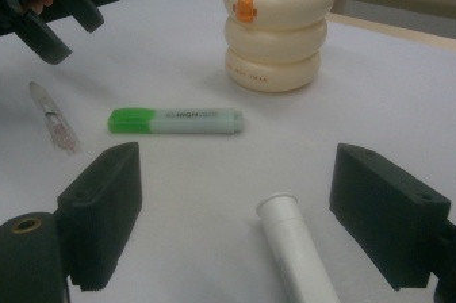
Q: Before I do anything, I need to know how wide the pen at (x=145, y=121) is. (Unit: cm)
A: 2.0 centimeters
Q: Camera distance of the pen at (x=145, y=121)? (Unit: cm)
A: 26.4 centimeters
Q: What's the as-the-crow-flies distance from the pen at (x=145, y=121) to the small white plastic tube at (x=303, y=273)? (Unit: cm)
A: 17.9 centimeters
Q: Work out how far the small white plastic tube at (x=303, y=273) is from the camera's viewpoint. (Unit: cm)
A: 14.5 centimeters
